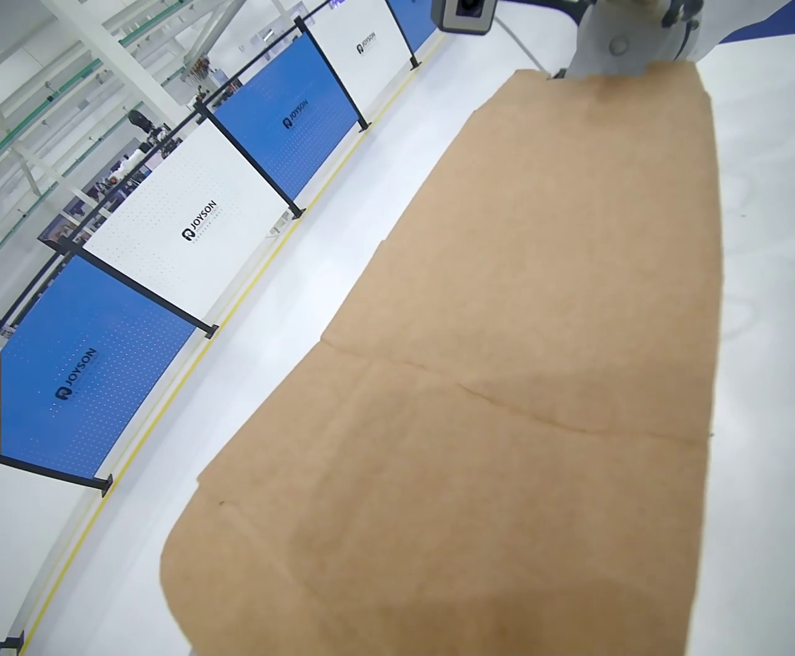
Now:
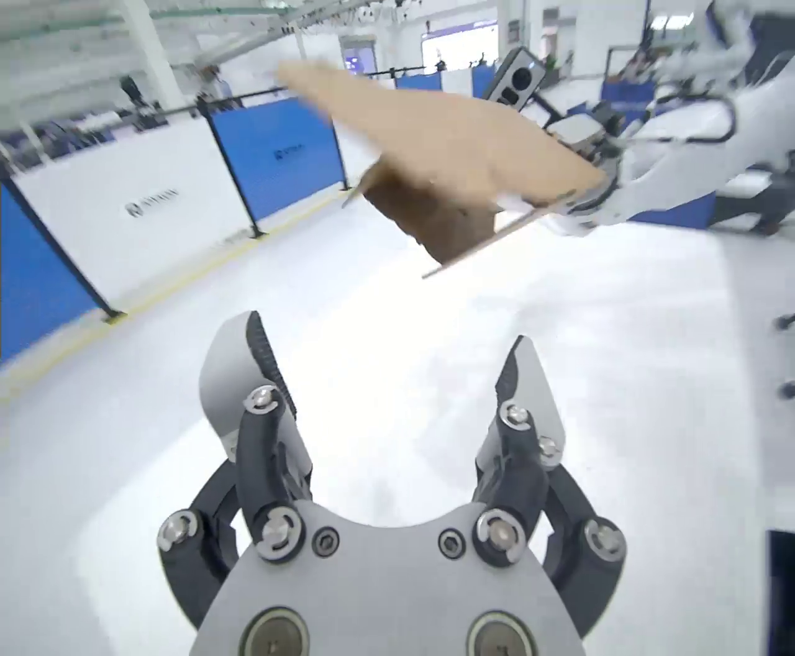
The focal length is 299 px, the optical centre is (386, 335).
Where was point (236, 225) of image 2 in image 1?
[277, 212]
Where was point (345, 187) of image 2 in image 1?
[364, 126]
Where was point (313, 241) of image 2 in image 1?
[350, 200]
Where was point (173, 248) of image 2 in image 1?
[233, 254]
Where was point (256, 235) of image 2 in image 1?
[296, 214]
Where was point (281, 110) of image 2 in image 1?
[275, 72]
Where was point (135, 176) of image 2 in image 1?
[177, 203]
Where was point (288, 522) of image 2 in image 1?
moved
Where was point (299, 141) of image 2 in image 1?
[303, 98]
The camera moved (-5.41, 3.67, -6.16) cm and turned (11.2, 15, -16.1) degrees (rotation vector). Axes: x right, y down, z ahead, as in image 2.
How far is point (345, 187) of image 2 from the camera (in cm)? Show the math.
Match in image 1: (364, 126)
Lens distortion: small
With the camera's turn undone = (364, 126) rotated by (-11.2, -15, 16.1) degrees = (338, 190)
Disparity in x = 338 - 345 = -7 px, too small to triangulate
Estimated depth: about 376.4 cm
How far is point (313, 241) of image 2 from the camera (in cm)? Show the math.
Match in image 1: (350, 200)
Lens distortion: small
With the camera's turn undone = (350, 200) rotated by (-11.2, -15, 16.1) degrees = (304, 245)
Disparity in x = 304 - 313 = -9 px, too small to triangulate
Estimated depth: about 258.4 cm
